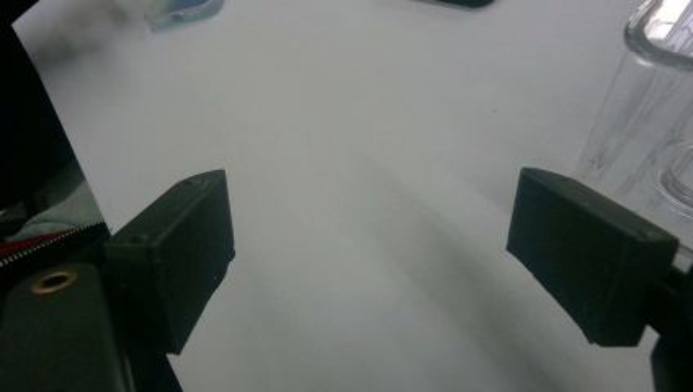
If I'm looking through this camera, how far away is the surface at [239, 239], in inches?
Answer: Along the camera's viewing axis, the surface at [239, 239] is 7.1 inches out.
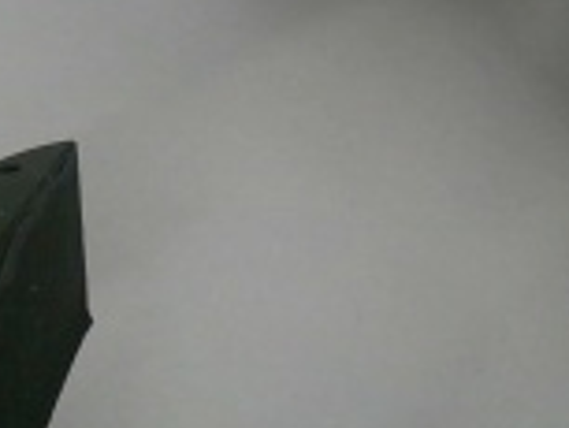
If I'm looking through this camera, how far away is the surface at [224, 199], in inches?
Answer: Along the camera's viewing axis, the surface at [224, 199] is 7.5 inches out.
